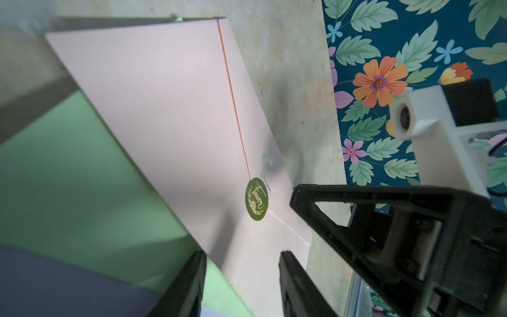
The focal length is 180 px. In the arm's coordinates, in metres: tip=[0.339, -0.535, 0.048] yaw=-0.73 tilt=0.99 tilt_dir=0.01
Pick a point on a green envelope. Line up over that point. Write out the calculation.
Green envelope: at (68, 178)
Where the gripper would land: (245, 259)
Error right in the picture ~ -0.071 m
Error up in the picture ~ 0.040 m
Picture right, in the arm's axes = (cos(yaw), sin(yaw)) = (cos(-0.73), sin(-0.73)) = (0.745, -0.667)
Picture up, in the arm's axes = (-sin(yaw), cos(yaw)) = (0.667, 0.745)
Move = error right * picture right + error up * picture up = -0.071 * (0.745, -0.667) + 0.040 * (0.667, 0.745) = (-0.026, 0.077) m
New position = tip + move = (0.339, -0.535) + (-0.026, 0.077) = (0.313, -0.458) m
Length of the move = sqrt((-0.026)**2 + 0.077**2) = 0.081 m
Lined up to begin with (within 0.02 m)? 0.081 >= 0.02, so no
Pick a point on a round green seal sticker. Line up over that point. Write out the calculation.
Round green seal sticker: at (256, 199)
Where the gripper would land: (245, 259)
Error right in the picture ~ 0.040 m
Error up in the picture ~ 0.026 m
Picture right, in the arm's axes = (cos(yaw), sin(yaw)) = (cos(-0.73), sin(-0.73)) = (0.745, -0.667)
Picture up, in the arm's axes = (-sin(yaw), cos(yaw)) = (0.667, 0.745)
Move = error right * picture right + error up * picture up = 0.040 * (0.745, -0.667) + 0.026 * (0.667, 0.745) = (0.047, -0.007) m
New position = tip + move = (0.339, -0.535) + (0.047, -0.007) = (0.386, -0.542) m
Length of the move = sqrt(0.047**2 + (-0.007)**2) = 0.048 m
Lined up to begin with (within 0.02 m)? 0.048 >= 0.02, so no
